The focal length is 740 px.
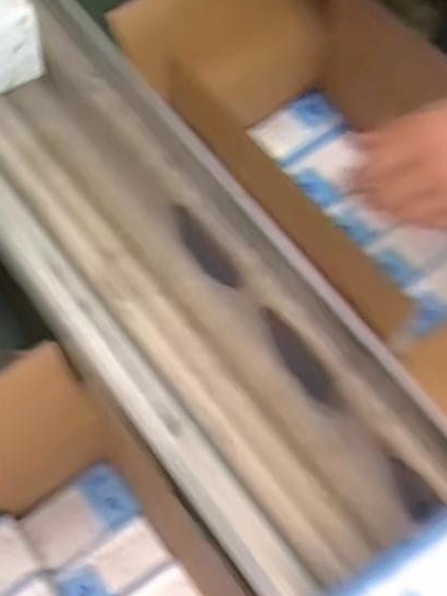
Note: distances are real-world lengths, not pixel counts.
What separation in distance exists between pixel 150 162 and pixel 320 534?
35.9 cm

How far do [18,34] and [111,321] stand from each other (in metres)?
0.27

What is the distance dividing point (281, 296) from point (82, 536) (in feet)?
1.14

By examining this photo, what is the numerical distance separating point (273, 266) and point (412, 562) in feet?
0.88

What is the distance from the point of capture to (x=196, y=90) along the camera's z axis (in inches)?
32.90

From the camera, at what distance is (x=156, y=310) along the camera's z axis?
628 millimetres

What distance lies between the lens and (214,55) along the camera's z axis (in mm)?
824

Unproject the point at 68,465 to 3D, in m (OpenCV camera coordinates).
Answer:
(-0.150, 0.163, 0.692)

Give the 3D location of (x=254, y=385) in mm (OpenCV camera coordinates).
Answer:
(23, 73, 612)

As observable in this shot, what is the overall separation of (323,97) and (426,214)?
17.34 inches

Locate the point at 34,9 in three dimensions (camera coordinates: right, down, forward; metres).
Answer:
(-0.172, -0.258, 0.669)

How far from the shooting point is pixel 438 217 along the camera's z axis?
0.52 metres

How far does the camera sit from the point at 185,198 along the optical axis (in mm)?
655

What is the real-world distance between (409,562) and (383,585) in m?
0.02

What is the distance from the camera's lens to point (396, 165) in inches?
20.04

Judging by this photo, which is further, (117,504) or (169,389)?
(117,504)

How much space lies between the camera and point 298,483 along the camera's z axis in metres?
0.58

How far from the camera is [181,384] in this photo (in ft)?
1.99

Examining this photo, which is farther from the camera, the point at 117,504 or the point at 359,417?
the point at 117,504

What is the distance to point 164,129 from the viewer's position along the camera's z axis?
0.69m
